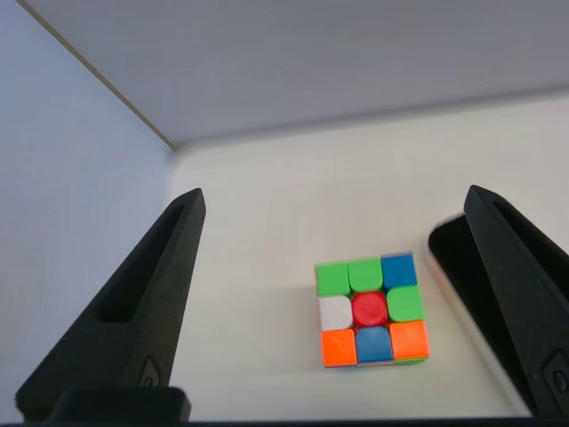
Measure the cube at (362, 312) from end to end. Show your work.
Physical size ≈ 5.8 cm
Edge pixels: (318, 317), (423, 306)
Size in pixels = √((423 - 318)² + (317 - 306)²) = 106 px
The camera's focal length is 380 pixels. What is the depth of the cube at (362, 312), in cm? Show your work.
Distance from the camera = focal length · physical size / size in pixels = 380 · 5.8 / 106 = 20.8 cm
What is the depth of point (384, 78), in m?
0.284
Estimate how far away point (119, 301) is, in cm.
8.0
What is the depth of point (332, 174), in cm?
31.3
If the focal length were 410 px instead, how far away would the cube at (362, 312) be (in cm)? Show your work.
Distance from the camera = focal length · physical size / size in pixels = 410 · 5.8 / 106 = 22.4 cm
